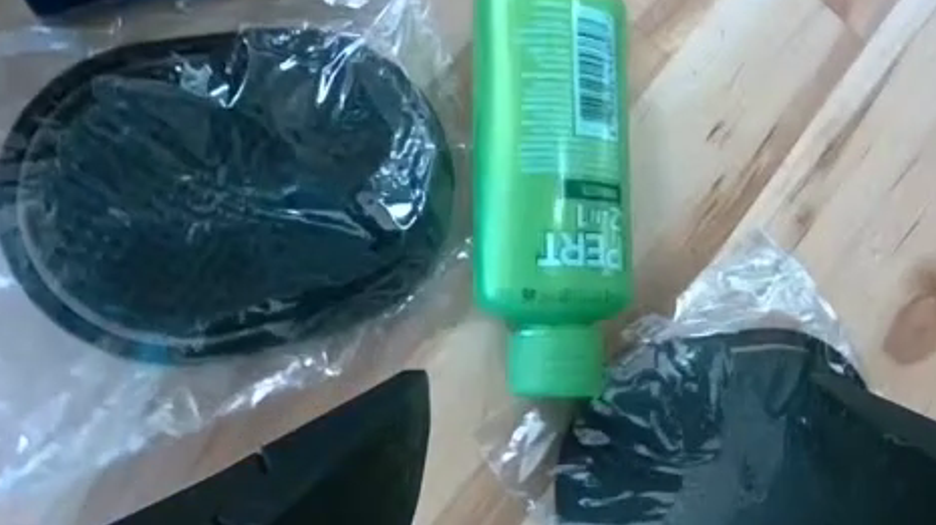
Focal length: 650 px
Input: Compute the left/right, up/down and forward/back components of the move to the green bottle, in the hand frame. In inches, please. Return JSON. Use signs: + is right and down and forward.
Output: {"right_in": -0.5, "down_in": -1.4, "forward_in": 1.9}
